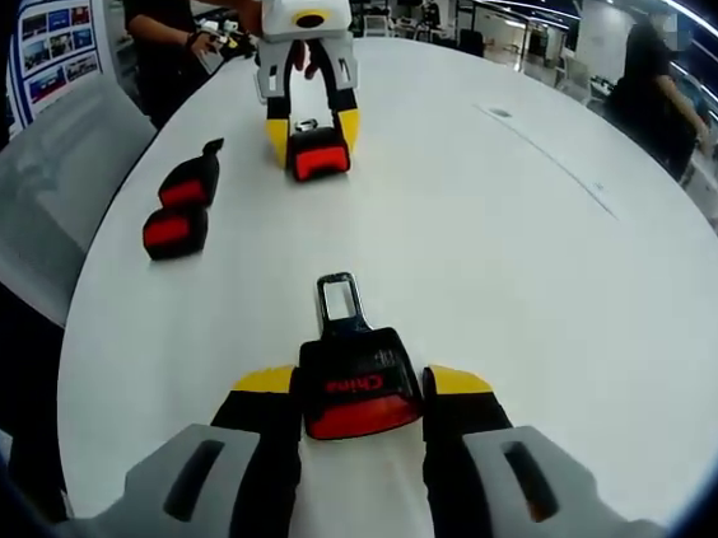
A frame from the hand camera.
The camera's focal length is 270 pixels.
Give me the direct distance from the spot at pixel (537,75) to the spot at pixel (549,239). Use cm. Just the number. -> 531.9
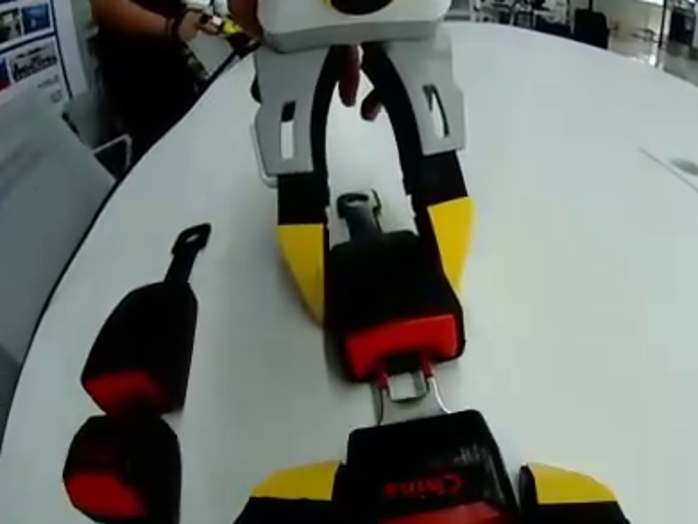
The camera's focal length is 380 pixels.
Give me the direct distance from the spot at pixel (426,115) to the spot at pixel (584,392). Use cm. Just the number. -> 14.1
